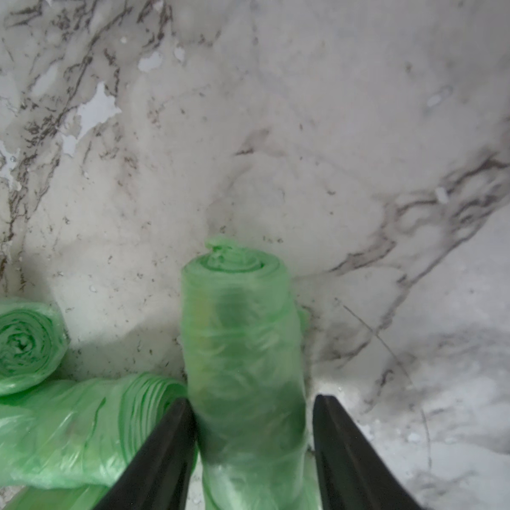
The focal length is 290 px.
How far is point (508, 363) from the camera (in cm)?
8.9
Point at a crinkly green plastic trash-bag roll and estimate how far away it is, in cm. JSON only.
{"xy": [241, 431], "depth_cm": 8.2}
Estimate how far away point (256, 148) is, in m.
0.098
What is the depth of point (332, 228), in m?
0.096
